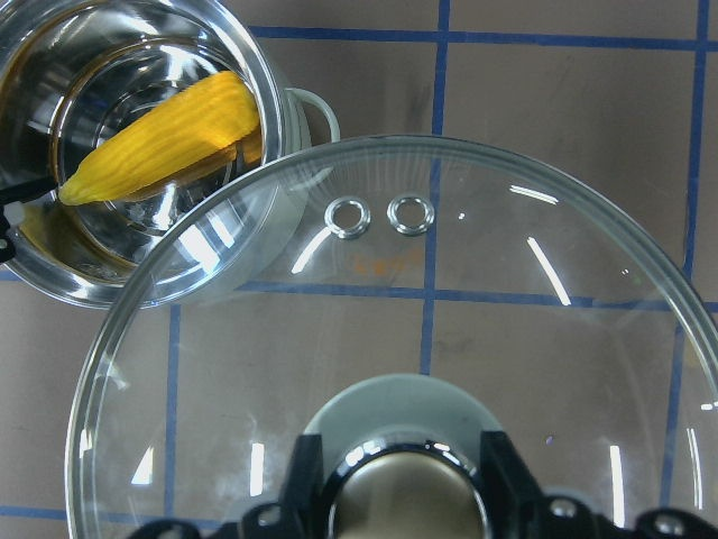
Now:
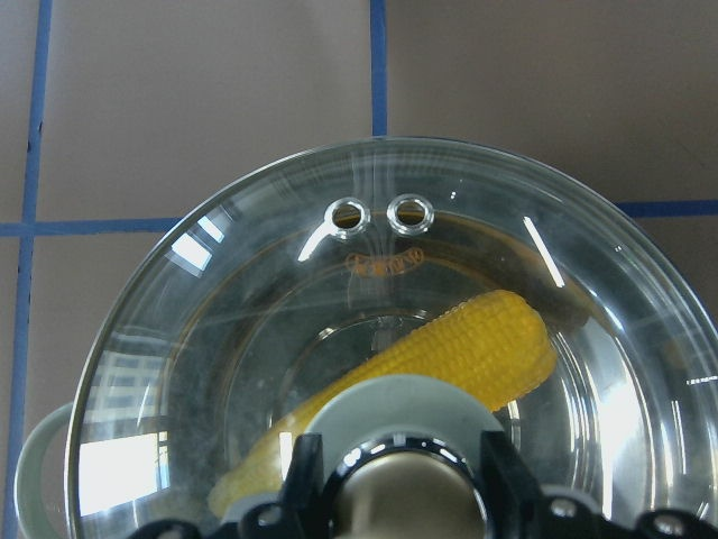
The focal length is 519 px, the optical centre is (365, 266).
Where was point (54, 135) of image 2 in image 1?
out of view
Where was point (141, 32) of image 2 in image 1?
out of view
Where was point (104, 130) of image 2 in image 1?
out of view
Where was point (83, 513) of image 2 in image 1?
out of view
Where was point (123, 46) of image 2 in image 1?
out of view
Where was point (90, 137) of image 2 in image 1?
out of view
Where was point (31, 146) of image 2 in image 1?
out of view
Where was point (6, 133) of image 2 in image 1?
out of view
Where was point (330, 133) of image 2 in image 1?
out of view
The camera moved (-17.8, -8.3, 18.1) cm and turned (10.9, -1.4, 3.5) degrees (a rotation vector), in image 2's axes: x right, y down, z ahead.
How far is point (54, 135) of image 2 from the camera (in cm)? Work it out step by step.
Same point in image 1: out of view, so can't triangulate
Estimated depth ~ 36.3 cm
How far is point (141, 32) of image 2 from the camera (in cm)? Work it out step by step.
Same point in image 1: out of view, so can't triangulate
Estimated depth ~ 36.9 cm
